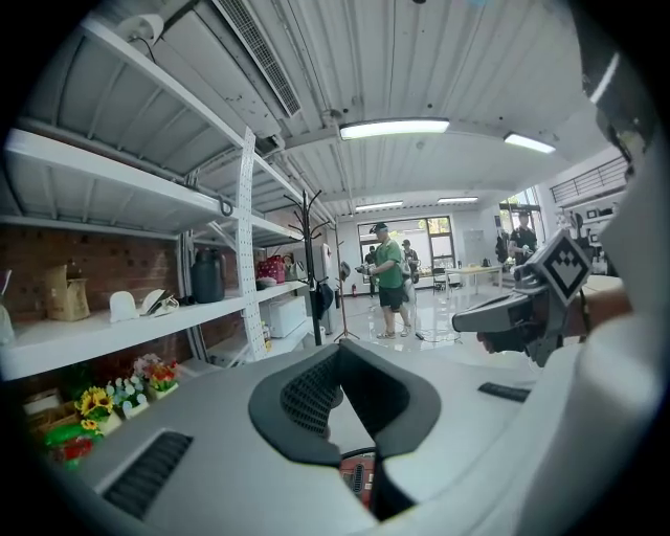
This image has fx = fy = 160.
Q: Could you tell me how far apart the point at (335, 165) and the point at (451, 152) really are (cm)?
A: approx. 213 cm
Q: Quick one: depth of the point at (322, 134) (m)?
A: approx. 1.61 m
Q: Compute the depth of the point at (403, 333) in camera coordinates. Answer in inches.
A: approx. 88 in
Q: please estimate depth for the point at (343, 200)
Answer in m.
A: approx. 3.67 m
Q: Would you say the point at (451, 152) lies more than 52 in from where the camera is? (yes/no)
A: yes
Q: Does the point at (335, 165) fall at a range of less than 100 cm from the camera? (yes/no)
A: no
